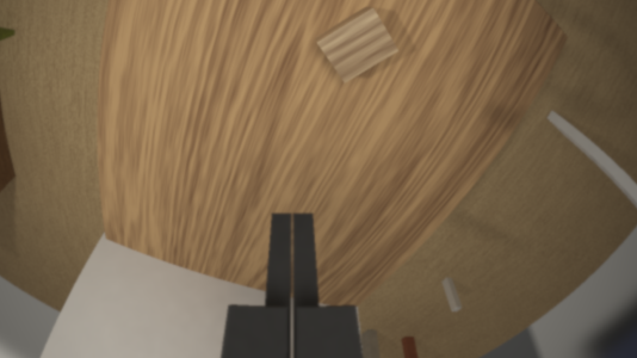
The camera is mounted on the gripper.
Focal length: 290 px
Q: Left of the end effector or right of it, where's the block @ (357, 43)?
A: right
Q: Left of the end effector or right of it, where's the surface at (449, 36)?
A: right
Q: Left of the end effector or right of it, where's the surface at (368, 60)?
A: right
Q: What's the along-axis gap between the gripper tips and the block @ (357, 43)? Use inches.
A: approx. 8.4 in
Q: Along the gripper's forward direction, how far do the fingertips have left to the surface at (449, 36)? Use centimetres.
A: approx. 24.6 cm
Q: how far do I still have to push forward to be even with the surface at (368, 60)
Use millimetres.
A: approx. 214 mm
